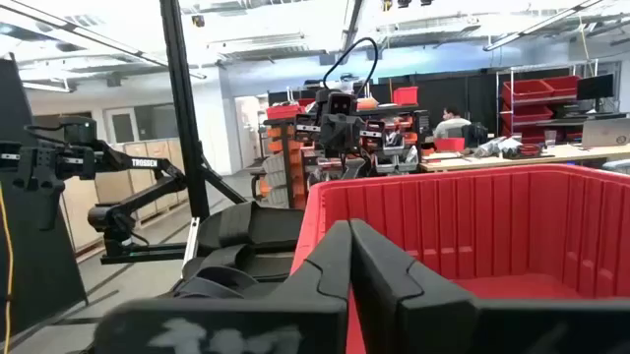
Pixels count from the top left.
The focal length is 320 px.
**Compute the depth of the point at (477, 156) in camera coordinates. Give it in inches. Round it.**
102

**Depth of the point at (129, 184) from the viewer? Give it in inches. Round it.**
143

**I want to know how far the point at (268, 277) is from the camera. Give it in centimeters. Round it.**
62

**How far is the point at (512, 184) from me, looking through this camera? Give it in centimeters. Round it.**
44

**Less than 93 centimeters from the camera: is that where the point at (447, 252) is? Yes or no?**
yes

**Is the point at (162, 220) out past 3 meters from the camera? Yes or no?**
yes

